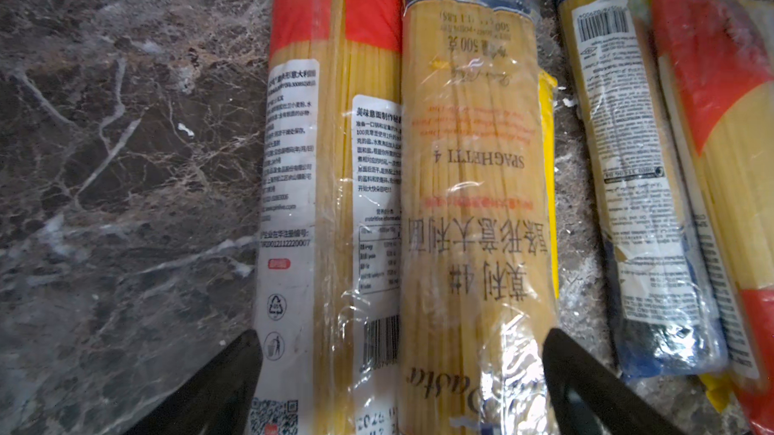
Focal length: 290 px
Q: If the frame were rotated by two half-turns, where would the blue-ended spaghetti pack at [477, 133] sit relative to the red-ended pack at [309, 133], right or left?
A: right
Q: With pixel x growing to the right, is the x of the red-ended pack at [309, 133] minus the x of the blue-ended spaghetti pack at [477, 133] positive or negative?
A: negative
